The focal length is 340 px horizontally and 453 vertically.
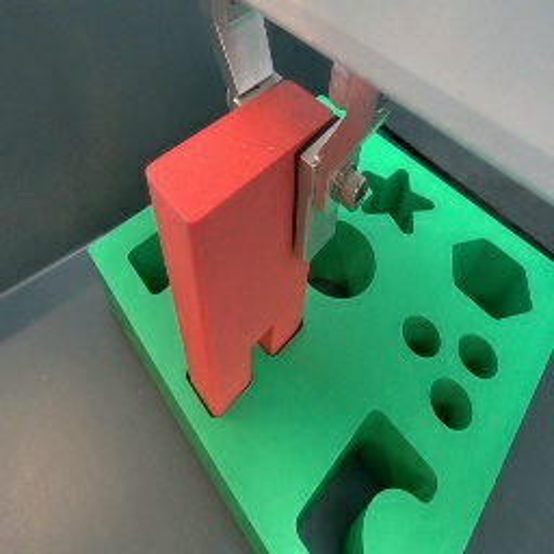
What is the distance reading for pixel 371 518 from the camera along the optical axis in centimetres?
14.7

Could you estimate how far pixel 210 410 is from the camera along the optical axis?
0.542 feet

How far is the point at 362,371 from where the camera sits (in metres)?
0.181

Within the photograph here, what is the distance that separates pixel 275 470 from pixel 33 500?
0.144 metres

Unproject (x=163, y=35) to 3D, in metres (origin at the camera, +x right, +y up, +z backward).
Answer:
(-0.086, 0.146, -0.270)

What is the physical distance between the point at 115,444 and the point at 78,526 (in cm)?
3.5

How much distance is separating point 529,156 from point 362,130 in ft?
0.175

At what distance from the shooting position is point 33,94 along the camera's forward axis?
0.230 m

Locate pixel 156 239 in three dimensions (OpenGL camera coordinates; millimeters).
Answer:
(-76, 19, -225)

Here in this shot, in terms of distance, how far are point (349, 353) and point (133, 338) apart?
0.132 m

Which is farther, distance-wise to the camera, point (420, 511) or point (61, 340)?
point (61, 340)

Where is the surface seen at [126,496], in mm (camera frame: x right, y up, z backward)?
(-83, -95, -192)

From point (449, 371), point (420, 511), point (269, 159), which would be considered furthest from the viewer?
point (449, 371)

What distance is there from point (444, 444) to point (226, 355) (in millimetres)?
112

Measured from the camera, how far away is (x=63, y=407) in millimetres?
215

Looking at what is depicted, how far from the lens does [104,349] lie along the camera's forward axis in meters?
0.236

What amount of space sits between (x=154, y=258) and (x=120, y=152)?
9.5cm

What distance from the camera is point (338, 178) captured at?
0.113 meters

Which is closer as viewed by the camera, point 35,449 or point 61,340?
point 35,449

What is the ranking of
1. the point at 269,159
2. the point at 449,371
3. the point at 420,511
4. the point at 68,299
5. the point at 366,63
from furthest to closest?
the point at 68,299
the point at 449,371
the point at 420,511
the point at 269,159
the point at 366,63

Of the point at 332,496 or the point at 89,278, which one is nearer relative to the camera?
the point at 332,496

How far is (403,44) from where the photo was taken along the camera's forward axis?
0.069 m

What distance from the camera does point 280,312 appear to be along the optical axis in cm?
15.9
